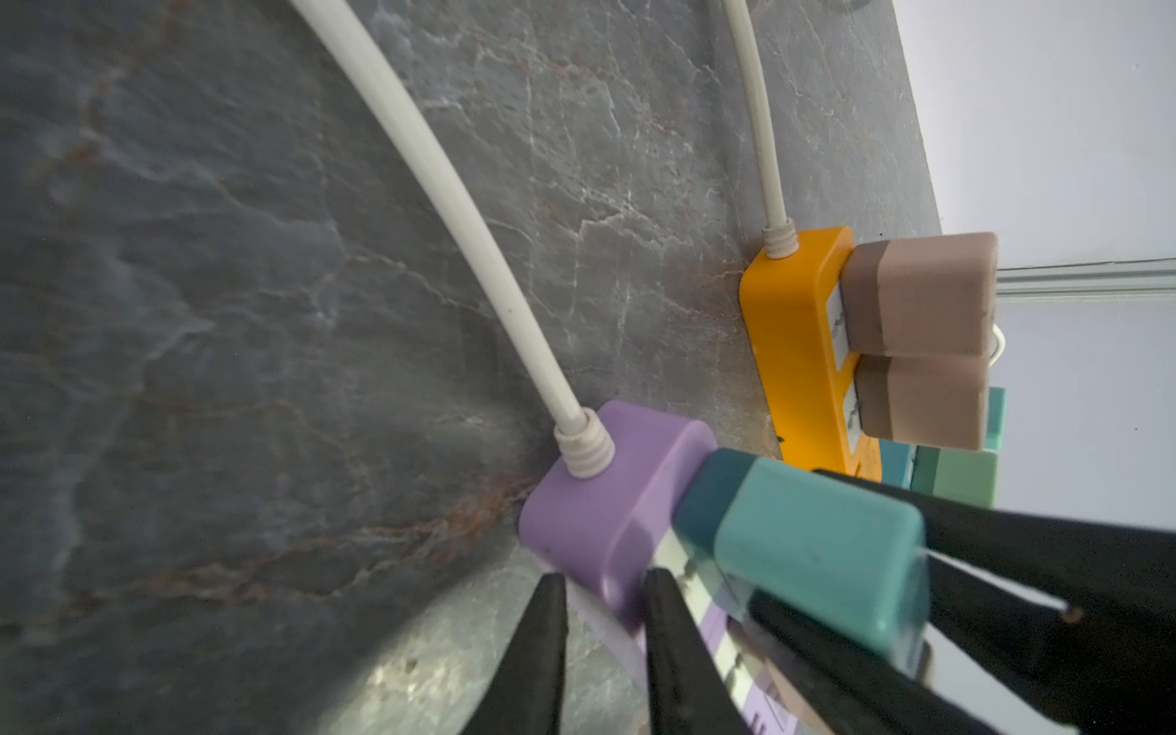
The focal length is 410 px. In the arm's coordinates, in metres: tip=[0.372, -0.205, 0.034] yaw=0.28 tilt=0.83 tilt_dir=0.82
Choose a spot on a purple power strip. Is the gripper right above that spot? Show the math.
Purple power strip: pixel (598, 509)
Where the gripper would land: (591, 600)
Error right in the picture ≈ 0.003 m
Error up in the picture ≈ 0.018 m
Picture right, in the arm's axes = (cos(yaw), sin(yaw)) = (cos(0.28), sin(0.28)) = (0.961, 0.276)
Picture up, in the arm's axes = (-sin(yaw), cos(yaw)) = (-0.276, 0.961)
Move = error right · picture right + error up · picture up = 0.003 · (0.961, 0.276) + 0.018 · (-0.276, 0.961) = (-0.002, 0.018) m
Target = tip + move = (0.372, -0.205) + (-0.002, 0.018) = (0.370, -0.187) m
Length of the move = √((-0.002)² + 0.018²) = 0.018 m
Lined up (within 0.02 m)? 0.018 < 0.02, so yes
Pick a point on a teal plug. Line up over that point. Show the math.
Teal plug: pixel (820, 559)
Where the gripper would land: (591, 600)
Error right in the picture ≈ 0.021 m
Error up in the picture ≈ 0.017 m
Picture right, in the arm's axes = (cos(yaw), sin(yaw)) = (cos(0.28), sin(0.28)) = (0.961, 0.276)
Picture up, in the arm's axes = (-sin(yaw), cos(yaw)) = (-0.276, 0.961)
Move = error right · picture right + error up · picture up = 0.021 · (0.961, 0.276) + 0.017 · (-0.276, 0.961) = (0.015, 0.022) m
Target = tip + move = (0.372, -0.205) + (0.015, 0.022) = (0.387, -0.183) m
Length of the move = √(0.015² + 0.022²) = 0.027 m
Lined up before the move (within 0.02 m)? 0.027 ≥ 0.02, so no
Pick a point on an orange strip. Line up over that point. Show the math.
Orange strip: pixel (795, 350)
Where the gripper would land: (591, 600)
Error right in the picture ≈ 0.121 m
Error up in the picture ≈ 0.048 m
Picture right, in the arm's axes = (cos(yaw), sin(yaw)) = (cos(0.28), sin(0.28)) = (0.961, 0.276)
Picture up, in the arm's axes = (-sin(yaw), cos(yaw)) = (-0.276, 0.961)
Move = error right · picture right + error up · picture up = 0.121 · (0.961, 0.276) + 0.048 · (-0.276, 0.961) = (0.103, 0.080) m
Target = tip + move = (0.372, -0.205) + (0.103, 0.080) = (0.475, -0.125) m
Length of the move = √(0.103² + 0.080²) = 0.130 m
Lined up before the move (within 0.02 m)? 0.130 ≥ 0.02, so no
